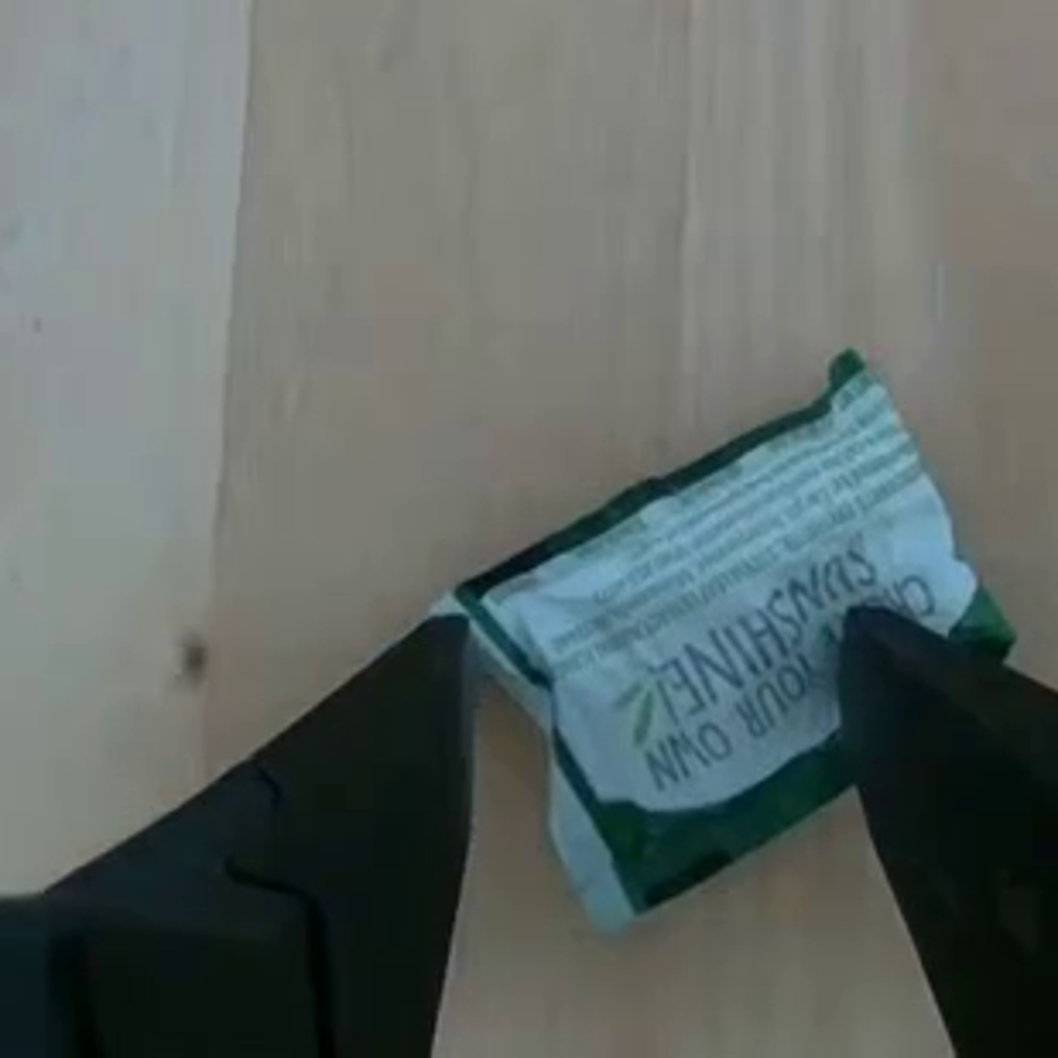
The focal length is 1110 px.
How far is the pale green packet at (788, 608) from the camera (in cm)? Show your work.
Physical span ≈ 4.5 cm
Edge pixels: (552, 751), (944, 514)
Apparent span = √((944 - 552)² + (751 - 514)²) = 458 px
Depth = focal length × physical span / apparent span = 1110 × 4.5 / 458 = 10.9 cm
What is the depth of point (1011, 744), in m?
0.075
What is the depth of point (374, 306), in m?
0.119
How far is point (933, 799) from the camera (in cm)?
8.6
